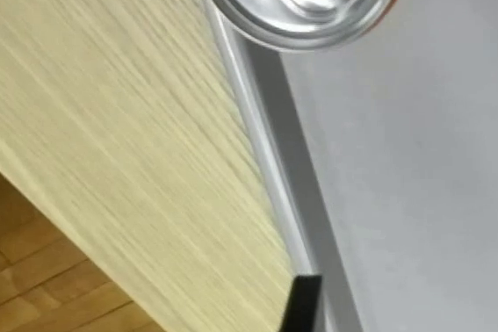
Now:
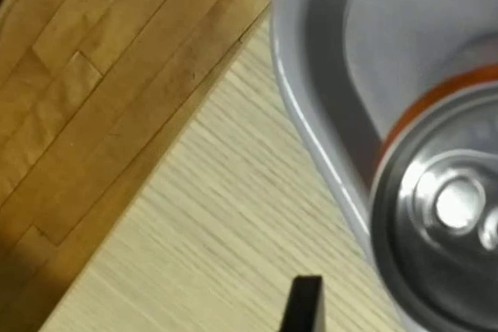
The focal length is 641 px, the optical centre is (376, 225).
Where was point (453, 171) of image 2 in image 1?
out of view
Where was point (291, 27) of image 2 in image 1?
out of view
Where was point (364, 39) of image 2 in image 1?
out of view
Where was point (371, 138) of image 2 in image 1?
out of view
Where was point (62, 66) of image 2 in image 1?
out of view
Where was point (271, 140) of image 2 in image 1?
out of view
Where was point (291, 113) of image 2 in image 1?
out of view
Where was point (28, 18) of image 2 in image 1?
out of view
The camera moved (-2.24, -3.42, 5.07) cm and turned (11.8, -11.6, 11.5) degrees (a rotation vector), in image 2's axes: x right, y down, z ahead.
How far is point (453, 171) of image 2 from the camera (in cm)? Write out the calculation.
In image 1: out of view, so can't triangulate
Depth ≈ 11.6 cm
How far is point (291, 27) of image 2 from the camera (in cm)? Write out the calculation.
In image 1: out of view, so can't triangulate
Depth ≈ 20.1 cm
